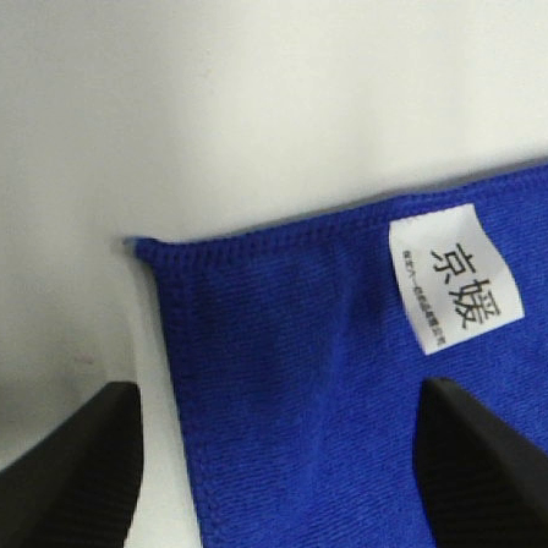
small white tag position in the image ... x=454, y=279
